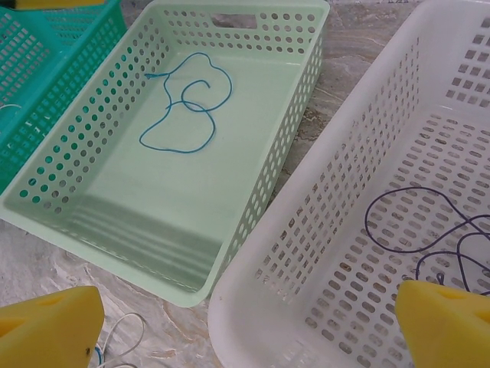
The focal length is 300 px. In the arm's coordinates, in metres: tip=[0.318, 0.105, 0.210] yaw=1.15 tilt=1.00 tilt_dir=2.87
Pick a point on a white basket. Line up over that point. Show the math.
White basket: at (321, 230)
Spot straight below the gripper: (297, 335)
Offset right in the image ≈ 0.029 m
Offset up in the image ≈ 0.078 m
Image right, in the arm's axes = (cos(yaw), sin(yaw)) = (cos(1.15), sin(1.15)) = (0.408, 0.913)
Image up, in the arm's axes = (-sin(yaw), cos(yaw)) = (-0.913, 0.408)
Move = offset right · image right + offset up · image up = 0.029 · (0.408, 0.913) + 0.078 · (-0.913, 0.408) = (-0.059, 0.058) m
Target = tip + move = (0.318, 0.105) + (-0.059, 0.058) = (0.259, 0.163) m
Length of the move = √((-0.059)² + 0.058²) = 0.083 m
Lined up already (within 0.02 m)? 0.083 ≥ 0.02, so no
